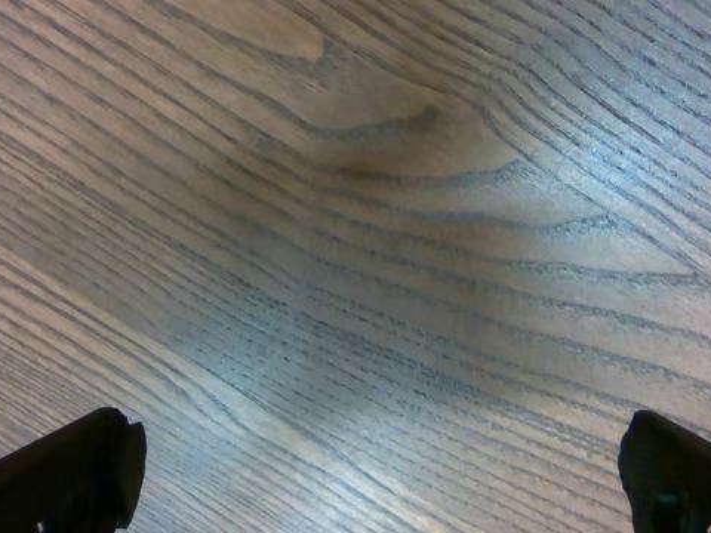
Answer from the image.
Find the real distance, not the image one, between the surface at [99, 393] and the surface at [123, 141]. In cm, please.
9.8cm
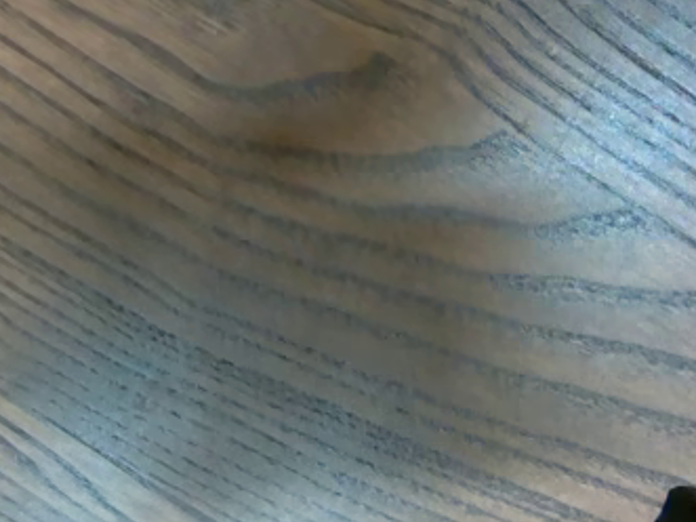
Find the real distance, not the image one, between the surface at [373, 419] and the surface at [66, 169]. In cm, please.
9.2cm
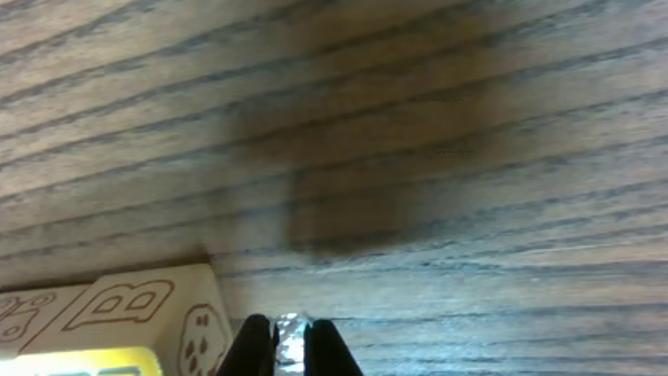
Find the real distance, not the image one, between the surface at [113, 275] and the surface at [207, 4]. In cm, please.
6.7cm
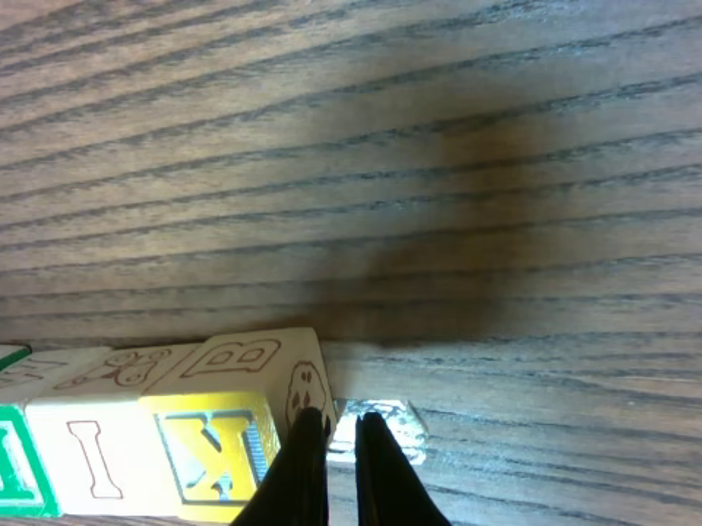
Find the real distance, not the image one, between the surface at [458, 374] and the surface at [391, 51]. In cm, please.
7.3cm
